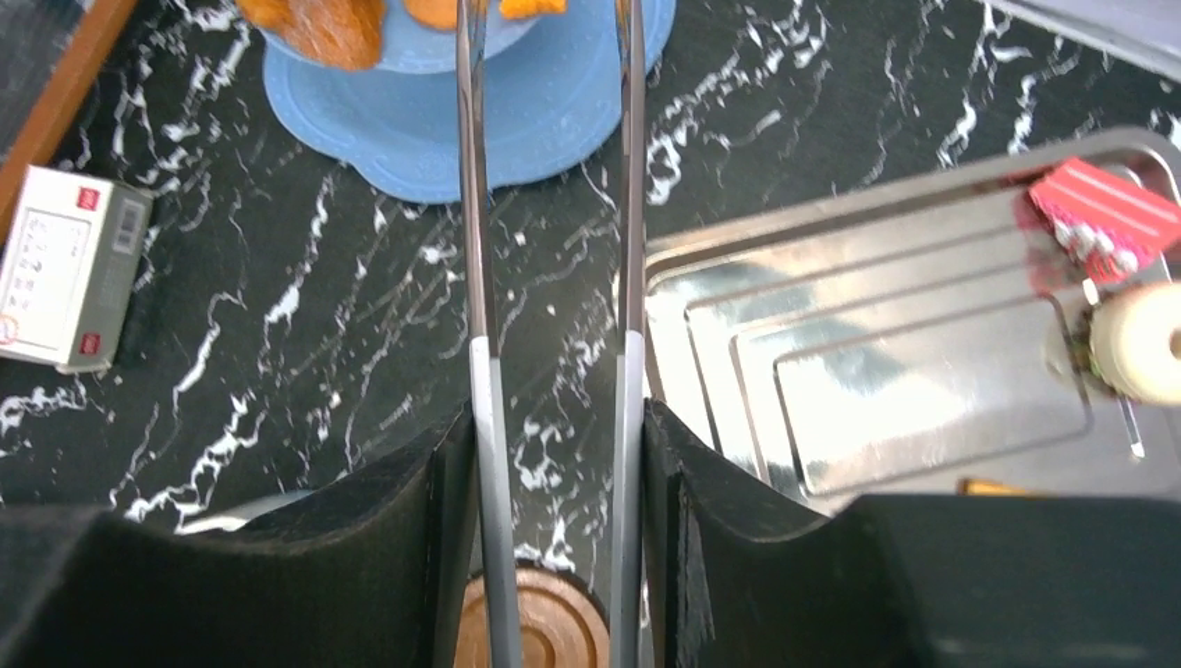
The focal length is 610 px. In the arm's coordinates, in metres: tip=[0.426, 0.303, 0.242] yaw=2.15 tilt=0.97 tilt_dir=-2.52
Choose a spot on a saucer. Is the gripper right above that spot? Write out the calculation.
Saucer: at (375, 117)
Going straight down, the gripper lands at: (600, 404)
Offset right in the image: about -0.139 m
Offset up in the image: about 0.180 m
Image right, in the arm's axes = (cos(yaw), sin(yaw)) = (cos(2.15), sin(2.15)) = (-0.547, 0.837)
Image up, in the arm's axes = (-sin(yaw), cos(yaw)) = (-0.837, -0.547)
Move = offset right * image right + offset up * image up = -0.139 * (-0.547, 0.837) + 0.180 * (-0.837, -0.547) = (-0.075, -0.215) m
New position = tip + move = (0.426, 0.303) + (-0.075, -0.215) = (0.351, 0.088) m
Length of the move = sqrt((-0.075)^2 + (-0.215)^2) = 0.228 m
Lined up (within 0.02 m)? 0.228 >= 0.02, so no
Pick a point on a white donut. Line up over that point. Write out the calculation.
White donut: at (1138, 319)
Going straight down, the gripper lands at: (600, 404)
Offset right in the image: about 0.298 m
Offset up in the image: about 0.043 m
Image right, in the arm's axes = (cos(yaw), sin(yaw)) = (cos(2.15), sin(2.15)) = (-0.547, 0.837)
Image up, in the arm's axes = (-sin(yaw), cos(yaw)) = (-0.837, -0.547)
Move = offset right * image right + offset up * image up = 0.298 * (-0.547, 0.837) + 0.043 * (-0.837, -0.547) = (-0.199, 0.226) m
New position = tip + move = (0.426, 0.303) + (-0.199, 0.226) = (0.227, 0.529) m
Length of the move = sqrt((-0.199)^2 + 0.226^2) = 0.301 m
Already lined up (within 0.02 m)? 0.301 >= 0.02, so no
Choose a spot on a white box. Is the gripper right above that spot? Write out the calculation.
White box: at (80, 219)
Going straight down, the gripper lands at: (600, 404)
Offset right in the image: about -0.304 m
Offset up in the image: about 0.111 m
Image right, in the arm's axes = (cos(yaw), sin(yaw)) = (cos(2.15), sin(2.15)) = (-0.547, 0.837)
Image up, in the arm's axes = (-sin(yaw), cos(yaw)) = (-0.837, -0.547)
Move = offset right * image right + offset up * image up = -0.304 * (-0.547, 0.837) + 0.111 * (-0.837, -0.547) = (0.073, -0.315) m
New position = tip + move = (0.426, 0.303) + (0.073, -0.315) = (0.499, -0.012) m
Length of the move = sqrt(0.073^2 + (-0.315)^2) = 0.323 m
Lined up (within 0.02 m)? 0.323 >= 0.02, so no
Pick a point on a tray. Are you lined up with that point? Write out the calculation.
Tray: at (862, 316)
Going straight down, the gripper lands at: (600, 404)
Offset right in the image: about 0.159 m
Offset up in the image: about 0.051 m
Image right, in the arm's axes = (cos(yaw), sin(yaw)) = (cos(2.15), sin(2.15)) = (-0.547, 0.837)
Image up, in the arm's axes = (-sin(yaw), cos(yaw)) = (-0.837, -0.547)
Move = offset right * image right + offset up * image up = 0.159 * (-0.547, 0.837) + 0.051 * (-0.837, -0.547) = (-0.130, 0.105) m
New position = tip + move = (0.426, 0.303) + (-0.130, 0.105) = (0.296, 0.408) m
Length of the move = sqrt((-0.130)^2 + 0.105^2) = 0.167 m
Lined up (within 0.02 m)? 0.167 >= 0.02, so no
